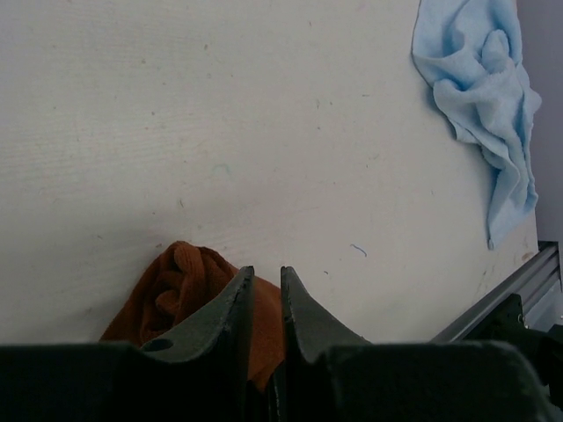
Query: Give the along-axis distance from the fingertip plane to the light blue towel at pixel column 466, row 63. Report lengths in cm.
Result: 26.7 centimeters
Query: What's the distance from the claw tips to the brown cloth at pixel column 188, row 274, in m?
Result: 0.048 meters
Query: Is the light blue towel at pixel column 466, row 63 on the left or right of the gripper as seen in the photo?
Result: Right
